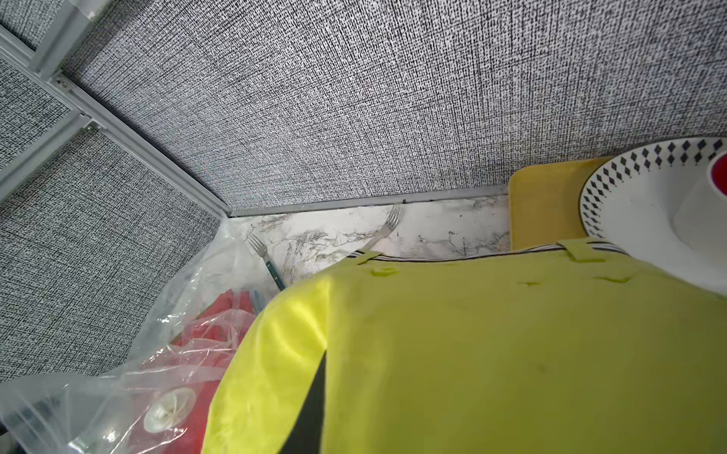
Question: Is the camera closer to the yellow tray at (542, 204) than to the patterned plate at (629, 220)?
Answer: no

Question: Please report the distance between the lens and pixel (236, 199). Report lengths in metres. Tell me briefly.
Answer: Pixel (236, 199) has a depth from the camera of 0.773 metres.

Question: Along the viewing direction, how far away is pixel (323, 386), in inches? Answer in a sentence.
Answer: From the viewpoint of this photo, pixel (323, 386) is 3.1 inches away.

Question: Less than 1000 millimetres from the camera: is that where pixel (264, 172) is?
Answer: yes

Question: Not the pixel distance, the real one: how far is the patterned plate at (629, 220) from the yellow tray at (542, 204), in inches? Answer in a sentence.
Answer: Taking depth into account, the patterned plate at (629, 220) and the yellow tray at (542, 204) are 3.6 inches apart.

